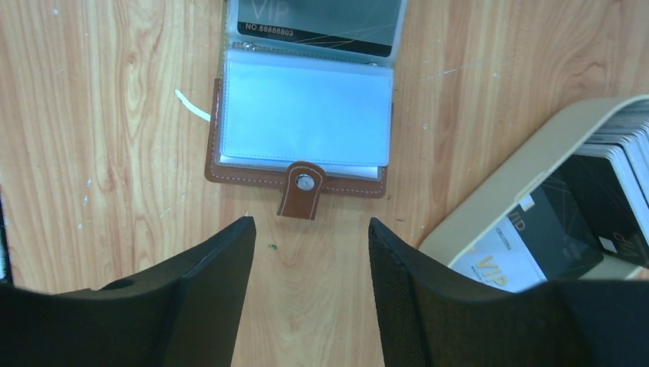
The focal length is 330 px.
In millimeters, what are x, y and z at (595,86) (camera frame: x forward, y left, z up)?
(225, -188, 66)

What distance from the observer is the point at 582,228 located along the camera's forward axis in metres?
0.216

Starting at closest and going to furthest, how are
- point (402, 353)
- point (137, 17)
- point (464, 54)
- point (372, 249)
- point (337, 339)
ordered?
point (402, 353)
point (372, 249)
point (137, 17)
point (464, 54)
point (337, 339)

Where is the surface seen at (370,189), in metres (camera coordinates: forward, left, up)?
(0.194, -0.028, -0.005)

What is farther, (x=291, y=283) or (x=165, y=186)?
(x=291, y=283)

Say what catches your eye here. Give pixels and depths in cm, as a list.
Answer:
- cream tin tray (490,206): 19.6 cm

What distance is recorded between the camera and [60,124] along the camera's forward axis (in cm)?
18.3

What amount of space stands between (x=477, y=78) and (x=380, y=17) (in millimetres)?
79

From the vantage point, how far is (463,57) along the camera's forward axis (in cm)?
20.8

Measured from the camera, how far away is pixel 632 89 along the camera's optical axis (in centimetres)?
22.9

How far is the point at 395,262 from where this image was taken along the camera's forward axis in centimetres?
9.2

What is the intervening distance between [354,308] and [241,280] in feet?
0.439

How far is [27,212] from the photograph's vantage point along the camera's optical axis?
7.50 inches

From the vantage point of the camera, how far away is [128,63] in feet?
0.597

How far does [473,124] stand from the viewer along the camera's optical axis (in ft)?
0.716

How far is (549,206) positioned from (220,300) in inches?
8.20

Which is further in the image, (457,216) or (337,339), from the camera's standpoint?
(337,339)
